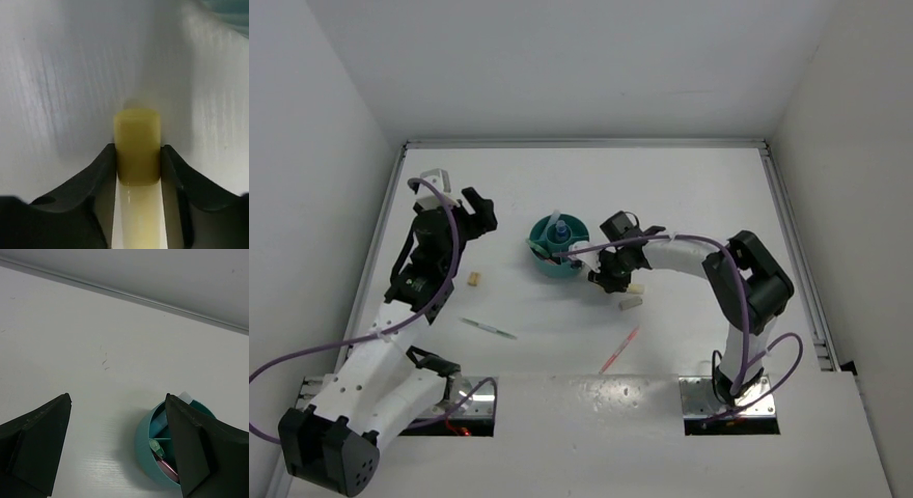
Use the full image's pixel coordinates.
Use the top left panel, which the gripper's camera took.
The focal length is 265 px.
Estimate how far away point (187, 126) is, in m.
0.14
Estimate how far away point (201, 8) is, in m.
0.12
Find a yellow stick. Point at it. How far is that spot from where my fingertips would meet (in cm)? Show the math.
Where the fingertips would meet: at (138, 150), depth ≈ 14.9 cm
Yellow stick: at (137, 146), depth ≈ 13.0 cm
Ahead = object depth − fingertip depth = 13.0 − 14.9 = -1.9 cm
Right of the fingertips ≈ 0.0 cm
Down from the fingertips ≈ -0.5 cm
Total distance = √(ahead² + right² + down²) = √((-1.9)² + 0.0² + (-0.5)²) = 2.0 cm
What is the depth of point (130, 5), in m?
0.12
